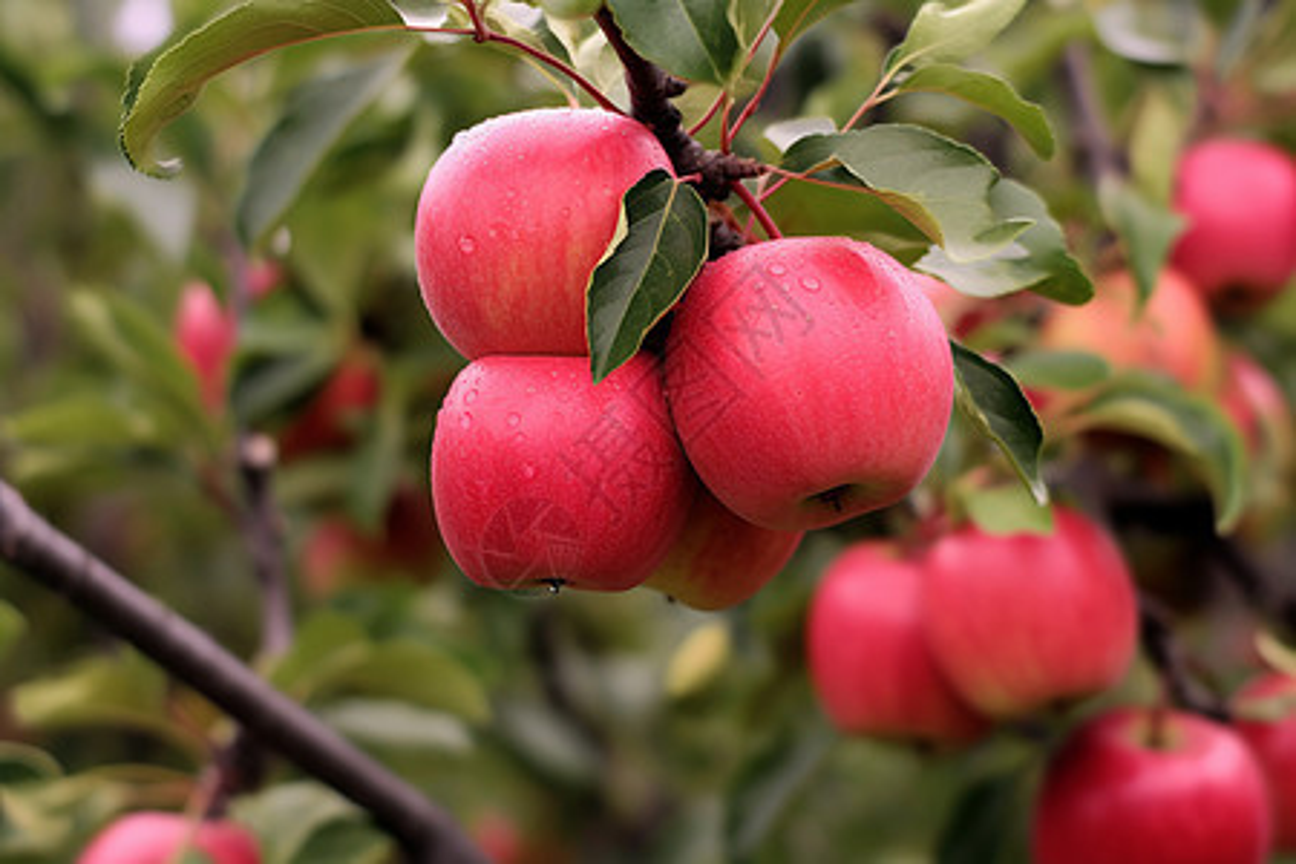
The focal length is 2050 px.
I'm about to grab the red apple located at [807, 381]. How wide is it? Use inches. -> 2.8in.
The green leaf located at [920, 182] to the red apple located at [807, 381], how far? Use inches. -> 2.4in.
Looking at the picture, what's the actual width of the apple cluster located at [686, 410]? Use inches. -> 5.2in.
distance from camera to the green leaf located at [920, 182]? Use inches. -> 20.3in.
